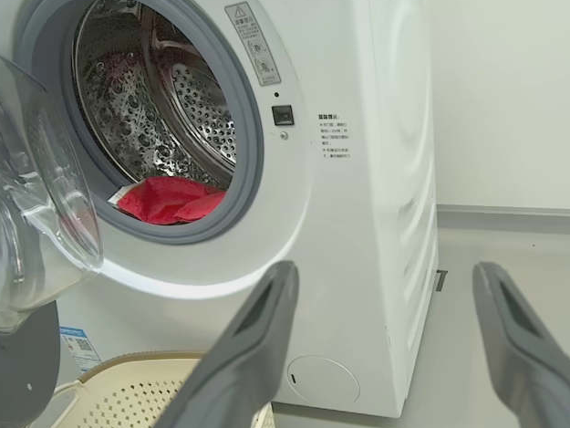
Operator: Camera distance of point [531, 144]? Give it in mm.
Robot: Close to 953 millimetres.
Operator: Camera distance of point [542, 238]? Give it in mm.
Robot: Close to 1055 millimetres.
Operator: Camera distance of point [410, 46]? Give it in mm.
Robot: Close to 644 millimetres.
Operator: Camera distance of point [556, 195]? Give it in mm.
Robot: Close to 979 millimetres.
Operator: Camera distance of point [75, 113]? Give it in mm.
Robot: Close to 667 millimetres.
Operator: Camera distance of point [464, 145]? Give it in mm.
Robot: Close to 1016 millimetres.
